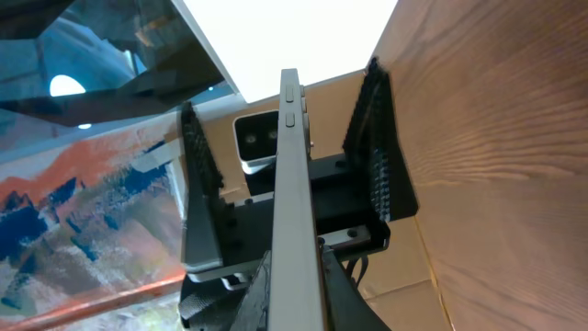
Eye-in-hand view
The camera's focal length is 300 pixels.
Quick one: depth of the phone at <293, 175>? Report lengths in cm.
It's about 9.3cm away.
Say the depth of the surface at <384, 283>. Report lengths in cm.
Looks like 80.8cm.
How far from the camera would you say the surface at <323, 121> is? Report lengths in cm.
84.8cm.
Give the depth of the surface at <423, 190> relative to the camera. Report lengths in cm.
The depth is 69.9cm.
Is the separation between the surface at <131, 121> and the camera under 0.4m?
no
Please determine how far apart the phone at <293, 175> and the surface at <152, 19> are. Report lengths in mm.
I get 525mm.
